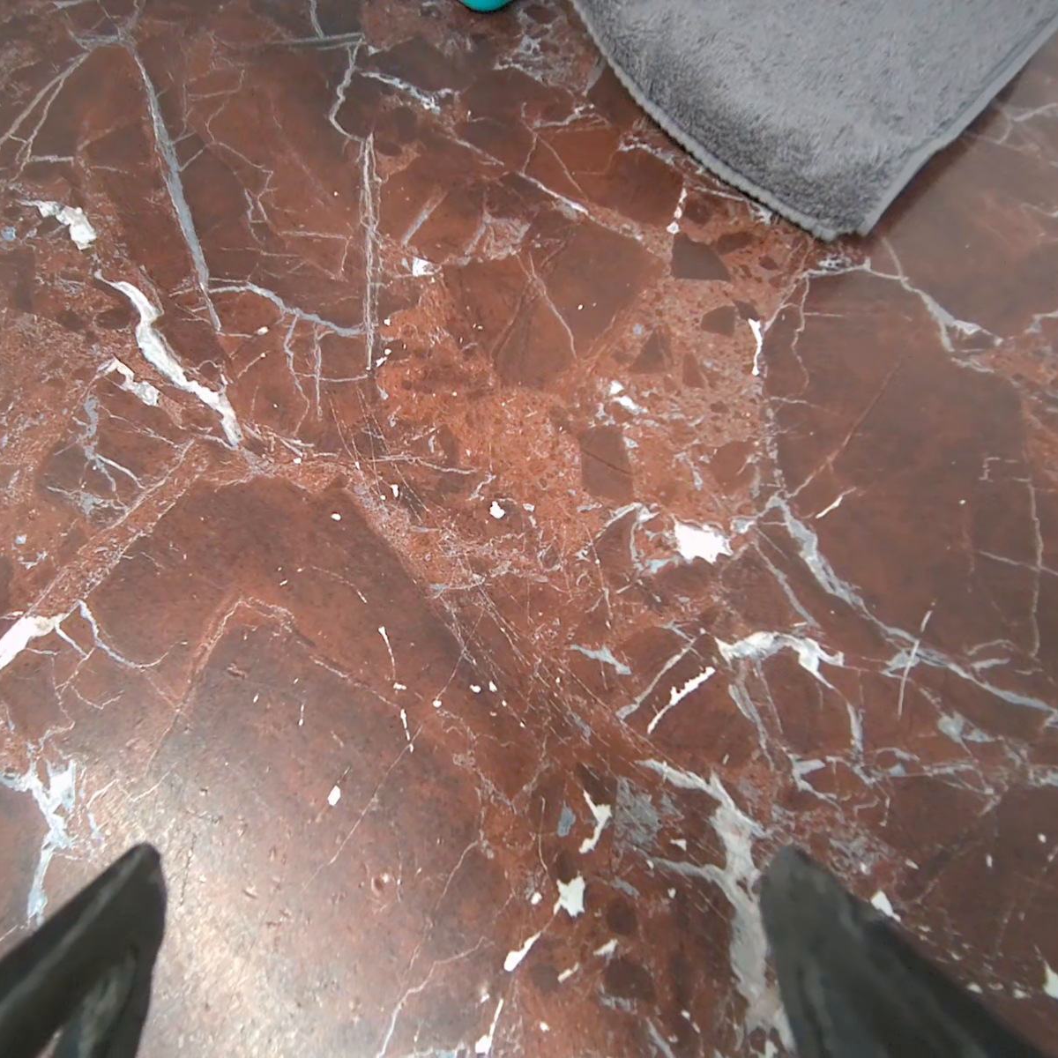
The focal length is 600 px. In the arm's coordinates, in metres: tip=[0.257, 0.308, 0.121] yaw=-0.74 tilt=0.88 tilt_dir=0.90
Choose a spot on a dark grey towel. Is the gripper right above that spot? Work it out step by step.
Dark grey towel: at (815, 97)
Where the gripper would land: (477, 841)
Offset right in the picture ≈ 0.170 m
Offset up in the picture ≈ 0.302 m
Picture right, in the arm's axes = (cos(yaw), sin(yaw)) = (cos(-0.74), sin(-0.74)) = (0.738, -0.674)
Picture up, in the arm's axes = (-sin(yaw), cos(yaw)) = (0.674, 0.738)
Move = offset right * picture right + offset up * picture up = 0.170 * (0.738, -0.674) + 0.302 * (0.674, 0.738) = (0.329, 0.108) m
New position = tip + move = (0.257, 0.308) + (0.329, 0.108) = (0.586, 0.416) m
Distance to move = sqrt(0.329^2 + 0.108^2) = 0.346 m
Lined up (within 0.02 m)? 0.346 >= 0.02, so no
